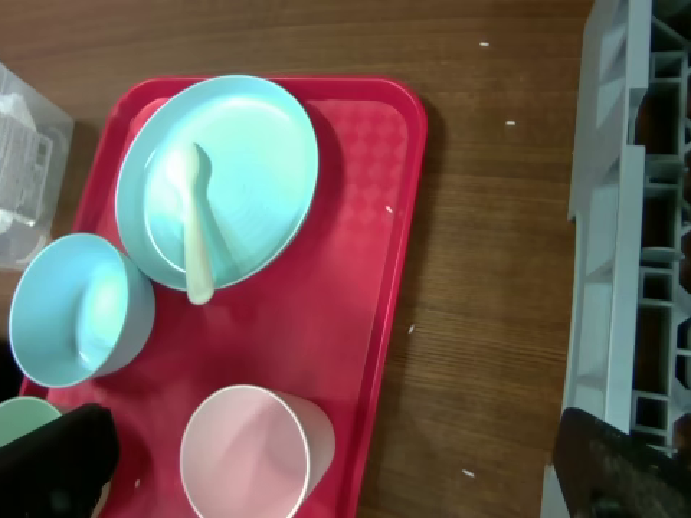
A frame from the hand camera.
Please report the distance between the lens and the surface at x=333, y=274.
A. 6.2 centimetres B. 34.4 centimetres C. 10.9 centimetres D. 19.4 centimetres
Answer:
B.
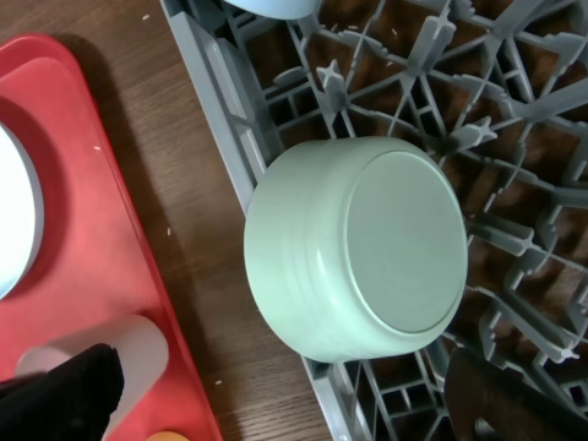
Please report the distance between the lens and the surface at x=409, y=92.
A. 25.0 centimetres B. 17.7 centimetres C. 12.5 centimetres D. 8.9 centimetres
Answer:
A.
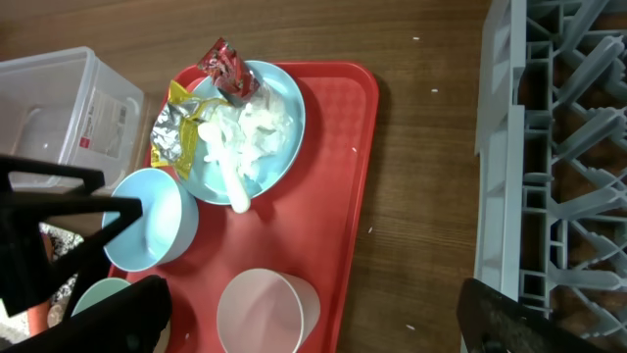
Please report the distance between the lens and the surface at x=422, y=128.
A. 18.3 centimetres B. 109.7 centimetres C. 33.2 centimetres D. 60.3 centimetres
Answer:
C.
